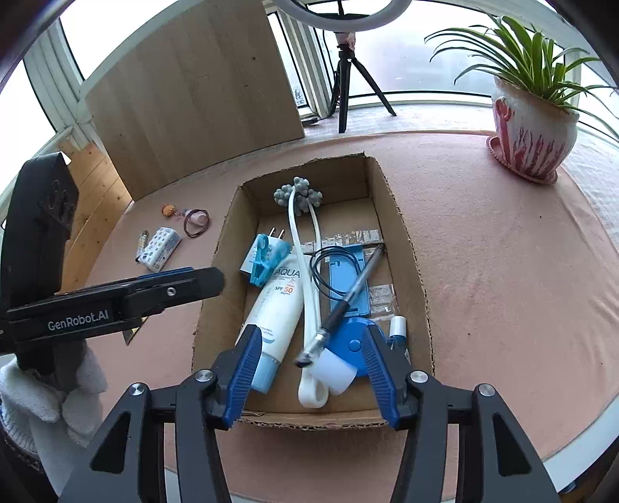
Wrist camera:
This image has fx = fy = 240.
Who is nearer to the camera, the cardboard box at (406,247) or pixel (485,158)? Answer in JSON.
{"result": "cardboard box at (406,247)"}
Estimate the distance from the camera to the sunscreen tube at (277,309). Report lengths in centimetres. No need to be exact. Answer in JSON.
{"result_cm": 20}
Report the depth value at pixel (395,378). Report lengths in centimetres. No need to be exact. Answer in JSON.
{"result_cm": 7}
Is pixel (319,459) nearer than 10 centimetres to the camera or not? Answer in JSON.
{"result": false}
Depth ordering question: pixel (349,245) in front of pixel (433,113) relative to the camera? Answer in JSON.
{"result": true}
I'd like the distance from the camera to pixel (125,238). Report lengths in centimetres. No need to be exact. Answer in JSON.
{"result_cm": 45}
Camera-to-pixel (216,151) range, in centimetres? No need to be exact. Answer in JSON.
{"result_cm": 48}
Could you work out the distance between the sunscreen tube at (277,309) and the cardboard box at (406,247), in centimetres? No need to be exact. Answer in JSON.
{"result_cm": 12}
